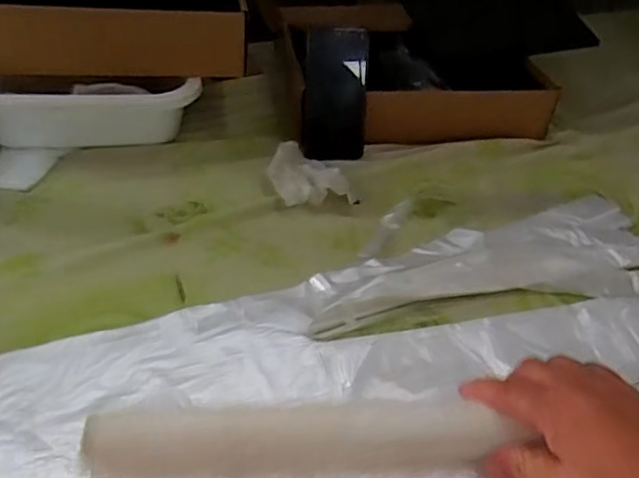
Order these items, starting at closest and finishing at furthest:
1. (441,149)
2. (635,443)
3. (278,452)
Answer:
(635,443) → (278,452) → (441,149)

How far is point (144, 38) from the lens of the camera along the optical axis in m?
0.679

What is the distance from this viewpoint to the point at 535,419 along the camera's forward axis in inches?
14.25

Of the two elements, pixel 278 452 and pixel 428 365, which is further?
pixel 428 365

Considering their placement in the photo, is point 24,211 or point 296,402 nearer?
point 296,402

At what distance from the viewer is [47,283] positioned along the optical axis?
0.524 metres

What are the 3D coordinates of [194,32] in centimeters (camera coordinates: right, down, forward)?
(-15.3, -25.3, 68.3)

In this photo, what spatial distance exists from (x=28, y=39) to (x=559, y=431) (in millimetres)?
671

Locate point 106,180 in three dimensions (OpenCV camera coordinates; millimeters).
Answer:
(-251, -69, 657)

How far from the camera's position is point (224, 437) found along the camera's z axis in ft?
1.318

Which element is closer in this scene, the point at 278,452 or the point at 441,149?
the point at 278,452

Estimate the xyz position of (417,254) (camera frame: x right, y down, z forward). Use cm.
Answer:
(10.4, 1.6, 58.9)

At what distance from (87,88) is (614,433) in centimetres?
63.6

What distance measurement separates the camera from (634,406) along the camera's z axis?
35.0 centimetres

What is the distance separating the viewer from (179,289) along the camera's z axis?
54.0 cm

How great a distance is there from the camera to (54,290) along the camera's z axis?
52.0 cm

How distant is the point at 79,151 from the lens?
2.320 feet

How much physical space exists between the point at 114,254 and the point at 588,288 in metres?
0.480

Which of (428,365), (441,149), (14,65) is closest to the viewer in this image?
(428,365)

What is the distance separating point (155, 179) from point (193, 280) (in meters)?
0.182

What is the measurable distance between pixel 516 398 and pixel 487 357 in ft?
0.335

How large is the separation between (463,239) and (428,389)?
0.202m

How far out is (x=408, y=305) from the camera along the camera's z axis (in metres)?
0.538
